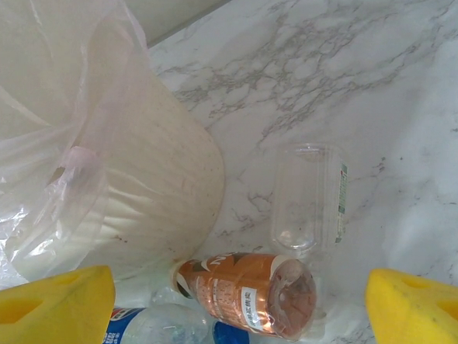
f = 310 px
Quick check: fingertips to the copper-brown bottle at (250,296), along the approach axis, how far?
The axial distance from the jaws to the copper-brown bottle at (250,296) is 7.9cm.
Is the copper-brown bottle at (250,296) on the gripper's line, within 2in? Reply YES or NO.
NO
